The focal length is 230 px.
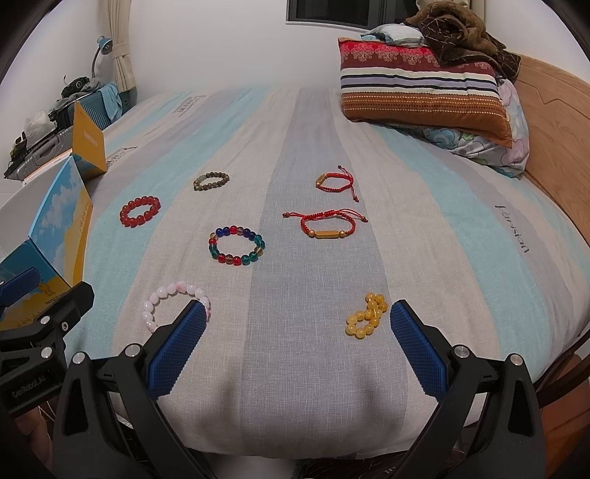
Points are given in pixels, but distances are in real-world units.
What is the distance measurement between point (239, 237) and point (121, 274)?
0.165 meters

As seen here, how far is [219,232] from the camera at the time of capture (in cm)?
27.0

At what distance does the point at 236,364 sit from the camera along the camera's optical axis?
16.8cm

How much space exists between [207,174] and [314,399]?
1.222ft

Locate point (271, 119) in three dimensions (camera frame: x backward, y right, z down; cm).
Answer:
(-67.4, -10.0, -40.0)

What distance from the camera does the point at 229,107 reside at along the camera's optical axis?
31.25 inches

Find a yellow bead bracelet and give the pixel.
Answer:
(364, 316)

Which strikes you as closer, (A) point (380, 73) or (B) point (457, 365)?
(B) point (457, 365)

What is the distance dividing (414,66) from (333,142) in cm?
50.8

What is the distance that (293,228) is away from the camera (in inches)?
11.30

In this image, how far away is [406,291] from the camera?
22.8cm

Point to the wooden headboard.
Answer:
[553,122]

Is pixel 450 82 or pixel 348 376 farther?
pixel 450 82

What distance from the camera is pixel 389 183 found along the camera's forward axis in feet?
1.282

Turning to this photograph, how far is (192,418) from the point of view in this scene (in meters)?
0.126

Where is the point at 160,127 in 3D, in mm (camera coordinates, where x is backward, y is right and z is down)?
(-670, -537, -431)

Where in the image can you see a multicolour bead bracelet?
[236, 247]

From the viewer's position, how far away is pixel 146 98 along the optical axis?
3.187 feet

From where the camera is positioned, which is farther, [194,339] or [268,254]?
[268,254]

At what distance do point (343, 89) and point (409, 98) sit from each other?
0.831ft
